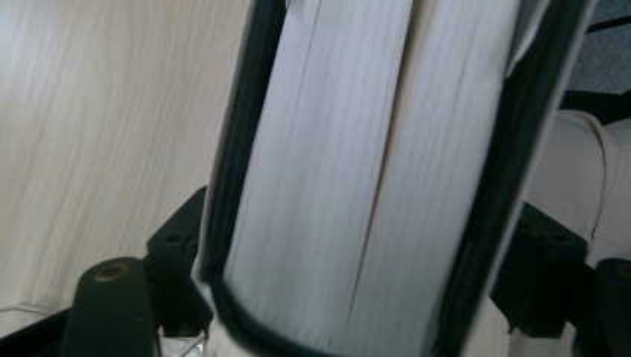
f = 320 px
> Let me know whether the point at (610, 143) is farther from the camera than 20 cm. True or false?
True
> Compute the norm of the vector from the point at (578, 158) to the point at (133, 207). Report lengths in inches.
Around 16.8 in, point to point.
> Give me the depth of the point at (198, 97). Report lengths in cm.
It's about 27.7 cm away.
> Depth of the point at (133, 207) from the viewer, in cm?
Maybe 26.4 cm.
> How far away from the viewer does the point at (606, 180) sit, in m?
The point at (606, 180) sits about 0.316 m away.
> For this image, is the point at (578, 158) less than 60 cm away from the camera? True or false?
True
